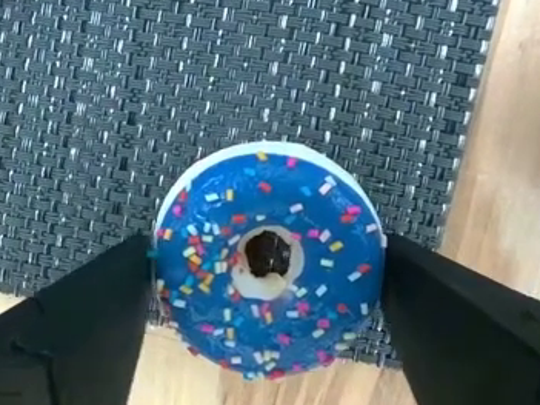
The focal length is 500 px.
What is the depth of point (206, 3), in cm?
11.1
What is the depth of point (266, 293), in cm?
9.9
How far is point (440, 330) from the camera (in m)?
0.079
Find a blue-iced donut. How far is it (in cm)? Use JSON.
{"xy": [271, 239], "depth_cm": 10.1}
